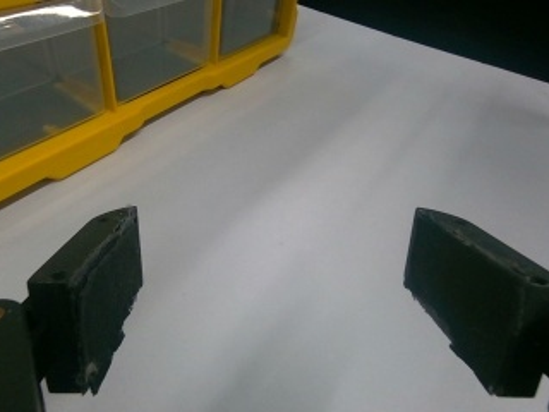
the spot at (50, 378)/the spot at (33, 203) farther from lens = the spot at (33, 203)
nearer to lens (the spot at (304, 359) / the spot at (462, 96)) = the spot at (304, 359)
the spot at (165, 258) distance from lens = 21.7 cm
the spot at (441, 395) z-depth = 19.1 cm
